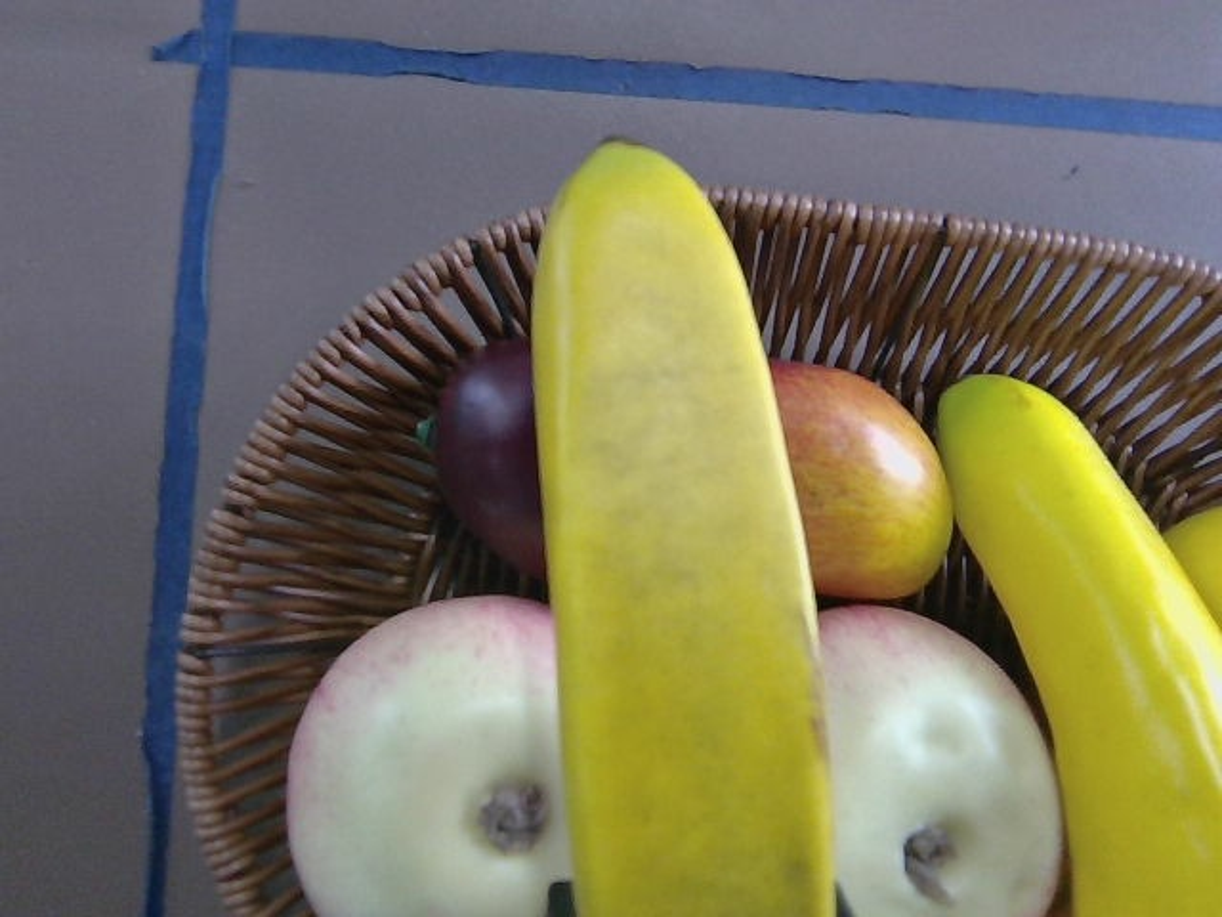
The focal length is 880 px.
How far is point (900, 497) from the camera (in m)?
0.189
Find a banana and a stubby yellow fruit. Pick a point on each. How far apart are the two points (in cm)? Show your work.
Banana: at (694, 744), depth ≈ 11.4 cm
Stubby yellow fruit: at (863, 459), depth ≈ 18.7 cm
Gap in the image plane ≈ 5.6 cm
Depth gap = 18.7 - 11.4 = 7.3 cm
Distance = sqrt(gap in the image plane^2 + depth gap^2) = sqrt(5.6^2 + 7.3^2) = 9.2 cm
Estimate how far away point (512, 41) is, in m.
0.248
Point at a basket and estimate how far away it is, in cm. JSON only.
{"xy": [333, 535], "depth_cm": 21.8}
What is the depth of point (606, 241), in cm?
13.5
